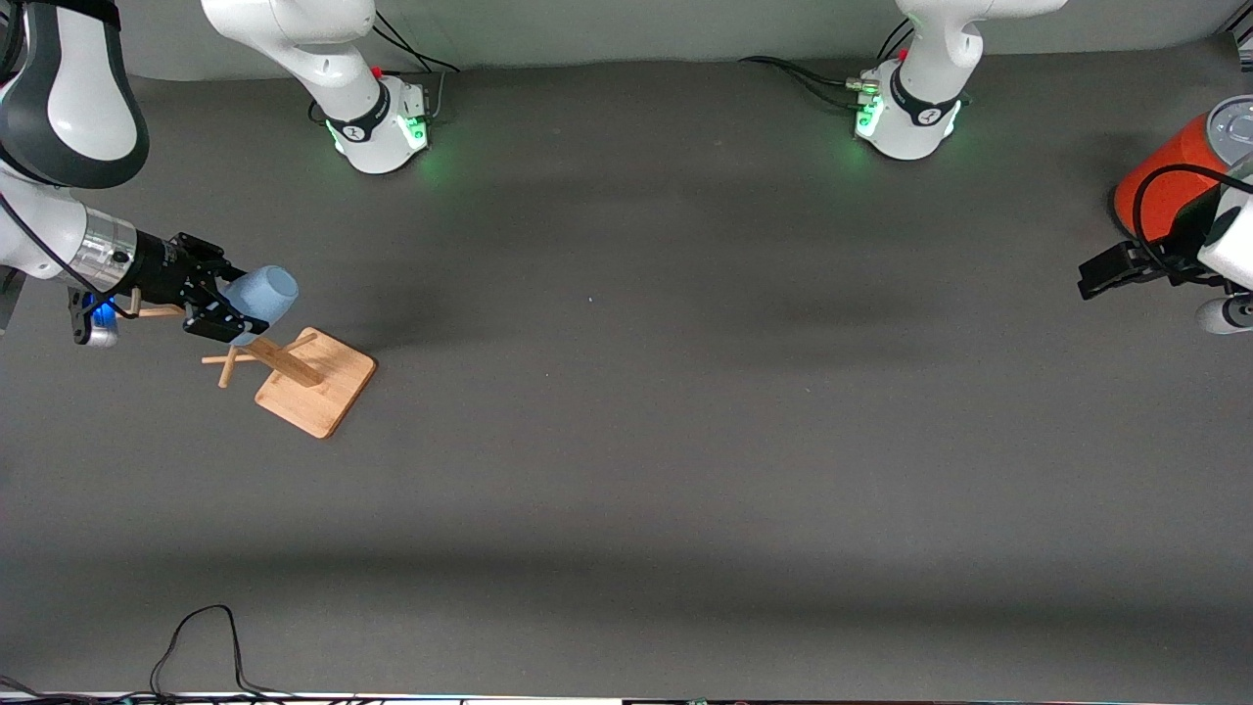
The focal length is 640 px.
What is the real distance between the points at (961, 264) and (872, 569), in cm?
56.3
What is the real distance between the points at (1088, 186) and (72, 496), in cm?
187.5
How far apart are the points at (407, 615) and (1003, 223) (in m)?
1.22
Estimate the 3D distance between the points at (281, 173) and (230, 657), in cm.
88.2
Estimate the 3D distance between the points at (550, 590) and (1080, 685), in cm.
77.0
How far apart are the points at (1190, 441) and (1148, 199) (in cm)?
41.1
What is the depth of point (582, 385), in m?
1.10
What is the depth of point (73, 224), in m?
0.62
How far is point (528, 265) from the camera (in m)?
1.18
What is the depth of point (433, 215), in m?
1.23
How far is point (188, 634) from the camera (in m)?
0.98
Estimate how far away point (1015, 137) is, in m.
1.23
